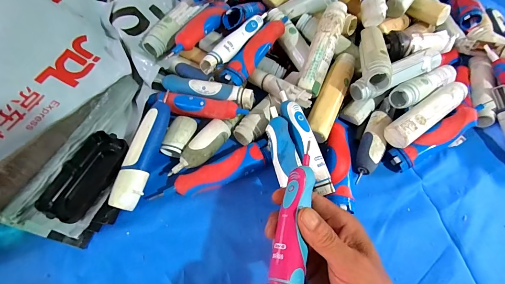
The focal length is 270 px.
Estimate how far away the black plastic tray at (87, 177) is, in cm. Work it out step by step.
Edge pixels: (116, 136), (48, 217)
Real size ≈ 12.9 cm
Apparent size = sqrt((116 - 48)^2 + (217 - 136)^2) = 106 px
Depth = focal length * real size / apparent size = 270 * 12.9 / 106 = 32.9 cm
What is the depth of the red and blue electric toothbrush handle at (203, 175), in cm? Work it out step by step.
Edge pixels: (148, 199), (267, 146)
Real size ≈ 16.5 cm
Apparent size = sqrt((267 - 148)^2 + (199 - 146)^2) = 130 px
Depth = focal length * real size / apparent size = 270 * 16.5 / 130 = 34.3 cm
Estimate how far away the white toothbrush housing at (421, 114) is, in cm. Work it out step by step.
Edge pixels: (388, 143), (465, 84)
Real size ≈ 13.3 cm
Apparent size = sqrt((465 - 388)^2 + (143 - 84)^2) = 97 px
Depth = focal length * real size / apparent size = 270 * 13.3 / 97 = 37.0 cm
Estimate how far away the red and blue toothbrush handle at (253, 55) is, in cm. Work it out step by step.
Edge pixels: (286, 17), (227, 83)
Real size ≈ 13.0 cm
Apparent size = sqrt((286 - 227)^2 + (83 - 17)^2) = 89 px
Depth = focal length * real size / apparent size = 270 * 13.0 / 89 = 39.4 cm
